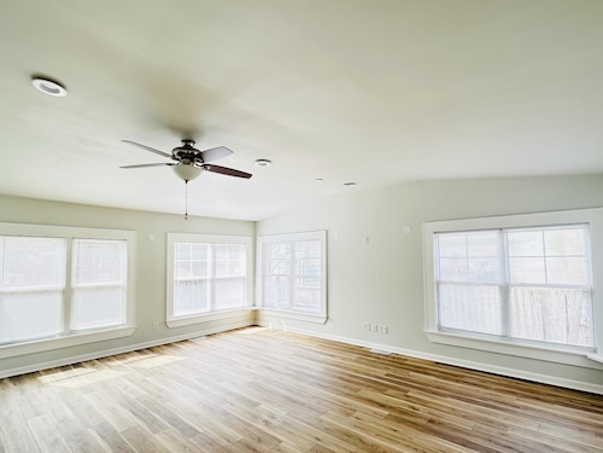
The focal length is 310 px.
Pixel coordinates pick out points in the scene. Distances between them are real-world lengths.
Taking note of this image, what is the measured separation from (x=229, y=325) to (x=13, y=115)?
5323mm

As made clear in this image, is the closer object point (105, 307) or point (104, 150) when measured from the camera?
point (104, 150)

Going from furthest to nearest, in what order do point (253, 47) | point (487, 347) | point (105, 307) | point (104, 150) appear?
point (105, 307) → point (487, 347) → point (104, 150) → point (253, 47)

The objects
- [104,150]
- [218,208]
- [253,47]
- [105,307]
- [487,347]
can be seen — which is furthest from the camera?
[218,208]

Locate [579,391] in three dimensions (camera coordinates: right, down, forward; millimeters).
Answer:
(3125, 1867, 3475)

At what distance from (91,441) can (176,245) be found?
3790 mm

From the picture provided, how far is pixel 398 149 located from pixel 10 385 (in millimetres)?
5433

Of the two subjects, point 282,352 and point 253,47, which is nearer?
point 253,47

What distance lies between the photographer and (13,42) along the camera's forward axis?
164 cm

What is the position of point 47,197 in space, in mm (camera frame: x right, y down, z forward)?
(-3665, -405, 4525)

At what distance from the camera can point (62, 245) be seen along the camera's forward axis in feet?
15.5

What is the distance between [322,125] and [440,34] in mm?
1247

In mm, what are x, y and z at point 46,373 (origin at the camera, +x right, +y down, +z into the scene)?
(-3520, 2038, 4212)

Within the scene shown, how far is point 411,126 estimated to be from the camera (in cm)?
270

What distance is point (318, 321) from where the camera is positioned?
5.98m

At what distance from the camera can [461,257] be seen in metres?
4.49

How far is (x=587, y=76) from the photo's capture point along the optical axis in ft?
5.99

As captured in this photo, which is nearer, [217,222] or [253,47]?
[253,47]

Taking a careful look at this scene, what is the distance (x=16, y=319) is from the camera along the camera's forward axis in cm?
424

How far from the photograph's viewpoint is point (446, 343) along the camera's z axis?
445 centimetres

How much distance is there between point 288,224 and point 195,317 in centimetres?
265

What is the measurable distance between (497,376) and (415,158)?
299 cm

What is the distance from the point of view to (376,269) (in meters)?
5.25
